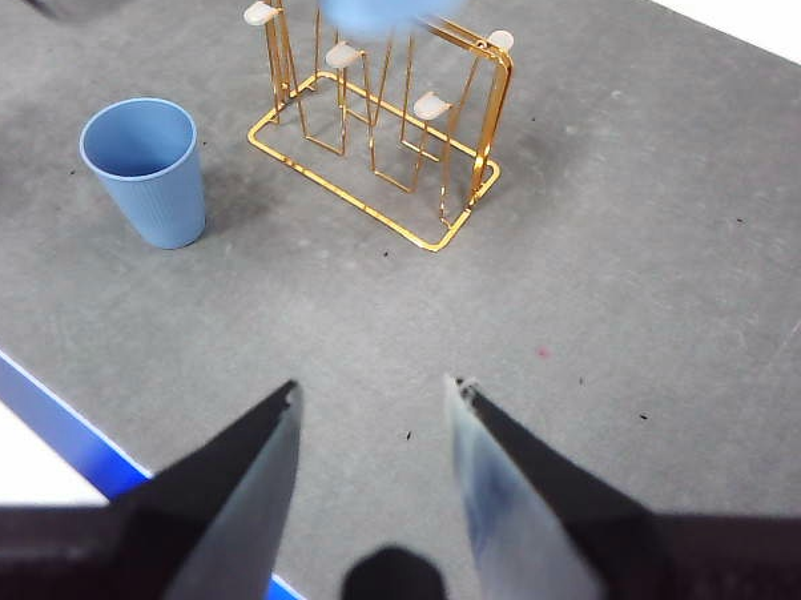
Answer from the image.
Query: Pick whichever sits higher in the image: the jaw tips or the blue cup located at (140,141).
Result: the blue cup located at (140,141)
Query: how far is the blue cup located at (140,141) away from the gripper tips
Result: 43.3 centimetres
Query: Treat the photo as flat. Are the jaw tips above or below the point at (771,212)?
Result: below
